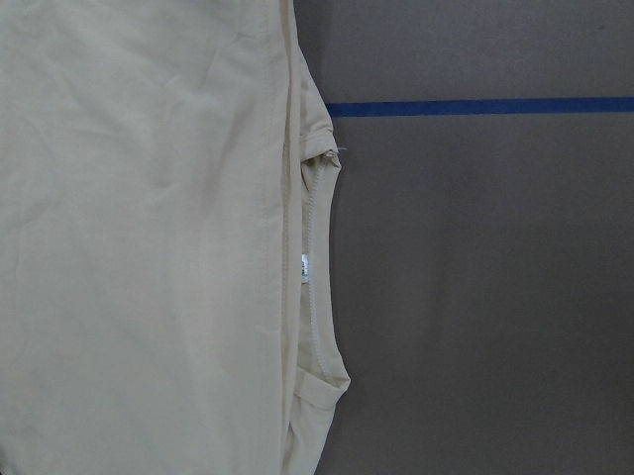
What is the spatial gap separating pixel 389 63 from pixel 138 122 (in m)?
0.19

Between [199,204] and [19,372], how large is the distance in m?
0.19

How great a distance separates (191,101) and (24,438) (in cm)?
28.4

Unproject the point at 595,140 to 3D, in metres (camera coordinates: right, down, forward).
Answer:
(0.185, -0.064, 0.304)

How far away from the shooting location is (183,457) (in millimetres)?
335

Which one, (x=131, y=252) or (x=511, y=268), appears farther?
(x=131, y=252)

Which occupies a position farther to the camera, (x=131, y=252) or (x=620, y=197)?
(x=131, y=252)

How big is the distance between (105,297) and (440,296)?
24.6 cm

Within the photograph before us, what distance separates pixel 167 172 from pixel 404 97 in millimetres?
179

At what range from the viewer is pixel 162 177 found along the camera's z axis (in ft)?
1.11

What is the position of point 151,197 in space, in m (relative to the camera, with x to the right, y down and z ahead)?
(-0.124, -0.029, 0.341)

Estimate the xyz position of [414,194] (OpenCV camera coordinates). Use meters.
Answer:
(0.067, -0.029, 0.320)

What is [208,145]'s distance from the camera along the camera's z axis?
0.33 m

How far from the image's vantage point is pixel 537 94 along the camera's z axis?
0.31 meters

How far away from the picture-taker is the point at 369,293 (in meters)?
0.32

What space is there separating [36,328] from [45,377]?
0.126 ft

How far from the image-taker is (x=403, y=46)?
1.053ft

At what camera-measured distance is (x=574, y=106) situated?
1.004ft

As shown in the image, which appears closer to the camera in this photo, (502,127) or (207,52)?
(502,127)

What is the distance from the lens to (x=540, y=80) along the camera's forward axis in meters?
0.31

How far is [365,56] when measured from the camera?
0.32 metres
